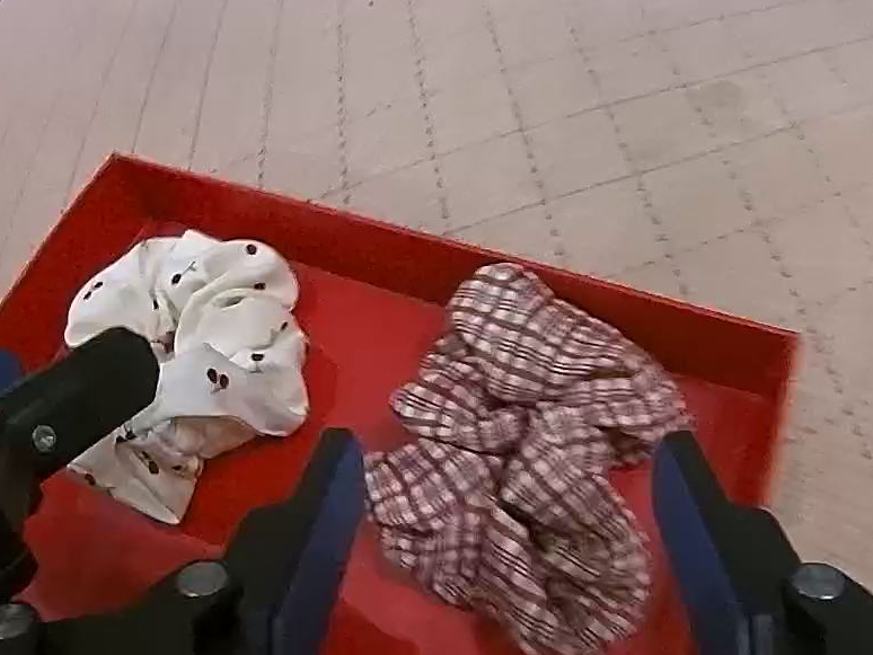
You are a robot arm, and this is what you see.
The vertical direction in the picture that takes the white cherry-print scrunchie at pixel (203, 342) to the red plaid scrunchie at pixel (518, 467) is down.
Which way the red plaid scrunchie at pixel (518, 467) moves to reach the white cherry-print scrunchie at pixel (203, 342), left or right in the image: left.
